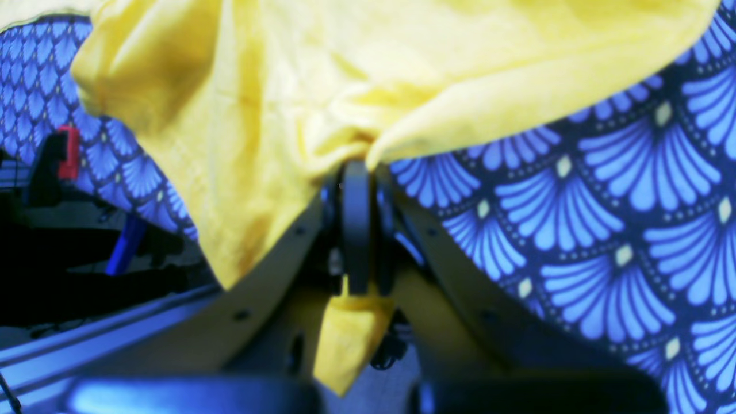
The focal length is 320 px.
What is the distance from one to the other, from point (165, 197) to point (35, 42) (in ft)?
0.64

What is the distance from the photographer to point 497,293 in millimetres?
65

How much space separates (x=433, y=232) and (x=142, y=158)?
0.644ft

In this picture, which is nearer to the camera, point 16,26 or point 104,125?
point 104,125

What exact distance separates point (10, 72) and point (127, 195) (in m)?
0.19

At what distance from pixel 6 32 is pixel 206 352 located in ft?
1.28

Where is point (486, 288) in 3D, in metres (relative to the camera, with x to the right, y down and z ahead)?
(0.025, 0.017, 0.066)

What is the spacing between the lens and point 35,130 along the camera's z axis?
25.0cm

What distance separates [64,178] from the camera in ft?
0.74

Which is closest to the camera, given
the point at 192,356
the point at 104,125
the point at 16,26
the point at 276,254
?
the point at 192,356

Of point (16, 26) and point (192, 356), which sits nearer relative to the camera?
point (192, 356)

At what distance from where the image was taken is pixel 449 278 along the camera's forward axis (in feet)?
0.22

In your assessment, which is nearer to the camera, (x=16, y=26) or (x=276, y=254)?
(x=276, y=254)

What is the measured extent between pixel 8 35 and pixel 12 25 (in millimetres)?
10

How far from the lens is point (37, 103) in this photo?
0.25m

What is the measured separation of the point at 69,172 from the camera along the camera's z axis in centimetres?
22.4

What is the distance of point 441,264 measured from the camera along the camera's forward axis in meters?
0.07

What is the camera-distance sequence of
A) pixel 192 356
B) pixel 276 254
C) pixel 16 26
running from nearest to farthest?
pixel 192 356
pixel 276 254
pixel 16 26

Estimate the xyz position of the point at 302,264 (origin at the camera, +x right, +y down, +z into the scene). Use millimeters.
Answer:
(-15, 13, 72)

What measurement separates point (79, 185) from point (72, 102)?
0.06 metres

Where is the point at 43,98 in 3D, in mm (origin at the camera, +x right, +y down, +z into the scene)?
(-254, -85, 242)

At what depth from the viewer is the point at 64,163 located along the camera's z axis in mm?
225

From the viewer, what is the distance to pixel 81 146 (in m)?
0.22
